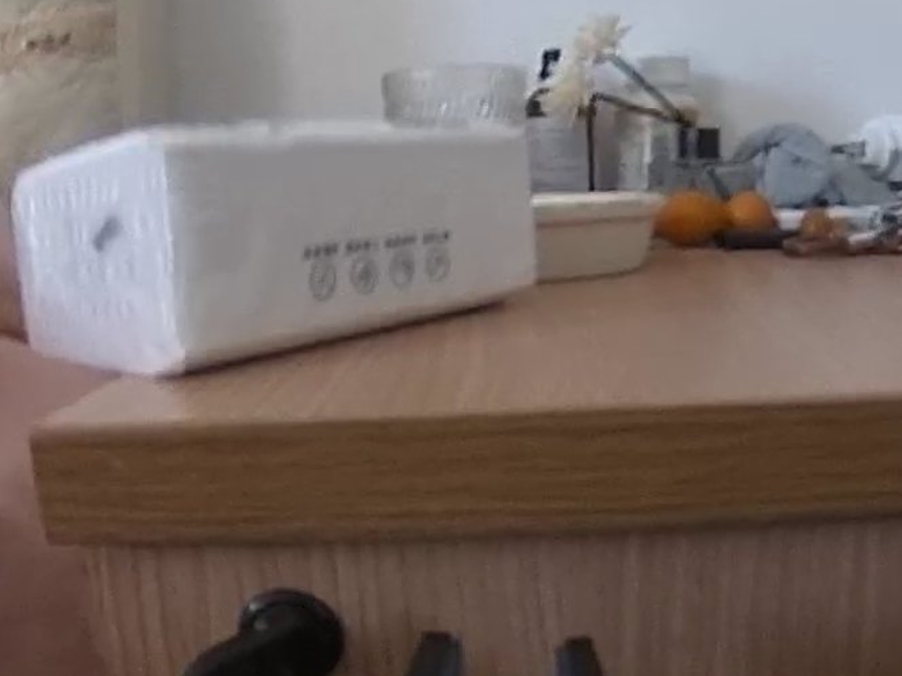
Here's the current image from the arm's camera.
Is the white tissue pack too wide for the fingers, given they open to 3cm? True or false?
True.
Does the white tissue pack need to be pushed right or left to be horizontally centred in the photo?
Right.
